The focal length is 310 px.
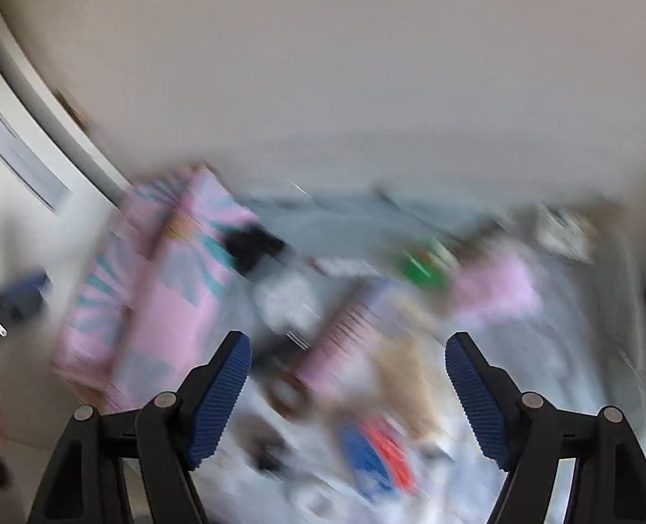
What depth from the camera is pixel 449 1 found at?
0.133 m

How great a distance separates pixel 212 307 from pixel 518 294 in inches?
12.84

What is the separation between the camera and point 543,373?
0.205 m

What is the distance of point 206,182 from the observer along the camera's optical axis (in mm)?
346

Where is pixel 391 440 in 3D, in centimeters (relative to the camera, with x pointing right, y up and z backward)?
(5.4, -15.0, -22.4)

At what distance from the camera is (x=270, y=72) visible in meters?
0.228

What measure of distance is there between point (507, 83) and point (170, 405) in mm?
256

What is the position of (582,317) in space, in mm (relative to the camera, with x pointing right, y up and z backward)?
(238, -55, -211)

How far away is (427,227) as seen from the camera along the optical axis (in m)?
0.309

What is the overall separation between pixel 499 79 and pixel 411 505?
33.5 cm

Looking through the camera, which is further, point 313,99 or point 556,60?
point 313,99

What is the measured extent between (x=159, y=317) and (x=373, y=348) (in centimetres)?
22.6

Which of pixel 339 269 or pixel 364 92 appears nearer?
pixel 364 92

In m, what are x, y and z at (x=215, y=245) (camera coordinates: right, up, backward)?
(-0.127, 0.019, -0.352)

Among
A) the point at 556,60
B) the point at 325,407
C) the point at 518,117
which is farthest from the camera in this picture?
the point at 325,407

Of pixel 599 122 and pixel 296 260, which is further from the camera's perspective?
pixel 296 260

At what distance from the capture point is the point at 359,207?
0.348 meters

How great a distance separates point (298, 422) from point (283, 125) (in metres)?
0.278

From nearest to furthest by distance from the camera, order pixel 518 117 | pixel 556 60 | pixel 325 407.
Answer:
pixel 556 60, pixel 518 117, pixel 325 407

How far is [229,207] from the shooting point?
1.224 feet

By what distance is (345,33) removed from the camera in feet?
0.584

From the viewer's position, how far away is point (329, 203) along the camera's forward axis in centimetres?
36.4

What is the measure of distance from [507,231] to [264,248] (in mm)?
267
